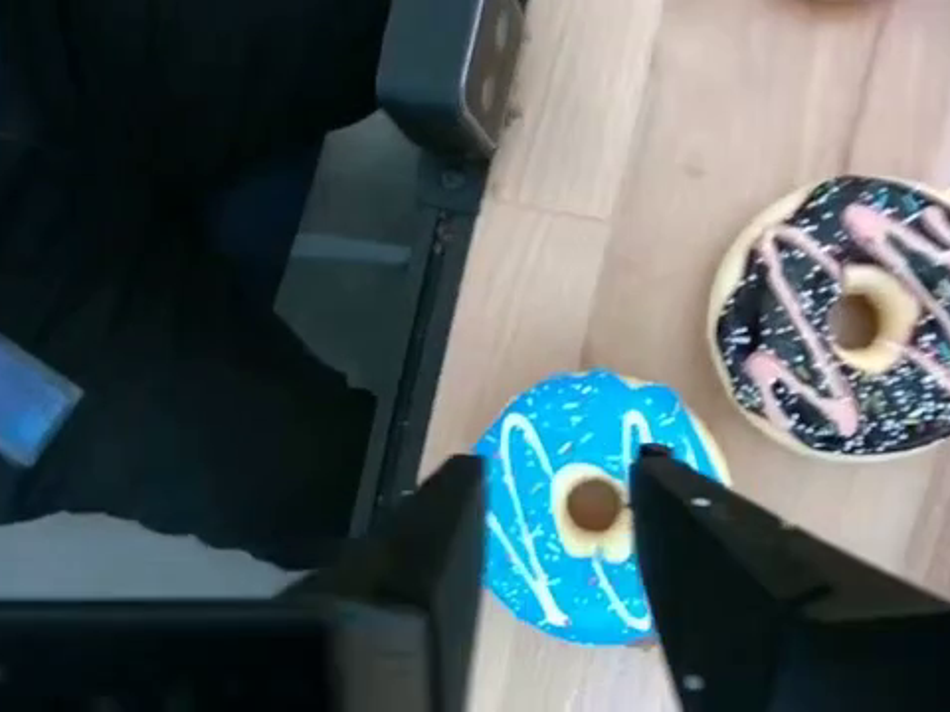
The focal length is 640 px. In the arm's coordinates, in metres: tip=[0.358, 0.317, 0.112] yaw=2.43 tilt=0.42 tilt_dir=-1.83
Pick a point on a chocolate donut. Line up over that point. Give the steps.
Chocolate donut: pixel (865, 315)
Spot straight below the gripper: (584, 427)
Error right in the picture ~ 0.083 m
Error up in the picture ~ 0.034 m
Picture right, in the arm's axes = (cos(yaw), sin(yaw)) = (cos(2.43), sin(2.43)) = (-0.757, 0.653)
Picture up, in the arm's axes = (-sin(yaw), cos(yaw)) = (-0.653, -0.757)
Move = error right * picture right + error up * picture up = 0.083 * (-0.757, 0.653) + 0.034 * (-0.653, -0.757) = (-0.085, 0.028) m
New position = tip + move = (0.358, 0.317) + (-0.085, 0.028) = (0.273, 0.345) m
Distance to move = sqrt((-0.085)**2 + 0.028**2) = 0.089 m
Lined up to begin with (within 0.02 m)? 0.089 >= 0.02, so no
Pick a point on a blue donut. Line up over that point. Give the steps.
Blue donut: pixel (582, 503)
Spot straight below the gripper: (584, 427)
Error right in the picture ~ 0.000 m
Error up in the picture ~ -0.024 m
Picture right, in the arm's axes = (cos(yaw), sin(yaw)) = (cos(2.43), sin(2.43)) = (-0.757, 0.653)
Picture up, in the arm's axes = (-sin(yaw), cos(yaw)) = (-0.653, -0.757)
Move = error right * picture right + error up * picture up = 0.000 * (-0.757, 0.653) + (-0.024) * (-0.653, -0.757) = (0.016, 0.018) m
New position = tip + move = (0.358, 0.317) + (0.016, 0.018) = (0.374, 0.335) m
Distance to move = sqrt(0.016**2 + 0.018**2) = 0.024 m
Lined up to begin with (within 0.02 m)? 0.024 >= 0.02, so no
